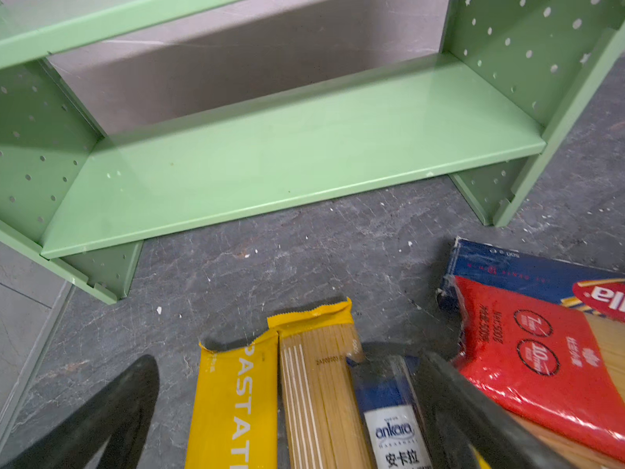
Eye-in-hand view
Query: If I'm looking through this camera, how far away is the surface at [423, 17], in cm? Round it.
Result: I'd say 45 centimeters.
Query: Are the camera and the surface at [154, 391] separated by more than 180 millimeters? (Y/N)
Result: N
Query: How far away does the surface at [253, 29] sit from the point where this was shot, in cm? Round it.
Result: Estimated at 42 centimeters.
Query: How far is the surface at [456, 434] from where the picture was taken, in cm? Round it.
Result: Estimated at 9 centimeters.
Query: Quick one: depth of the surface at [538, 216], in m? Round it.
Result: About 0.35 meters from the camera.
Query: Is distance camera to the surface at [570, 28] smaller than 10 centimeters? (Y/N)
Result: N
